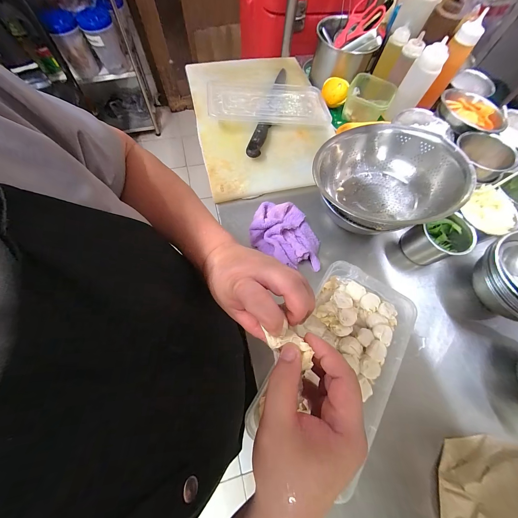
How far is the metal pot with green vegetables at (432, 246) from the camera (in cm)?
46.2
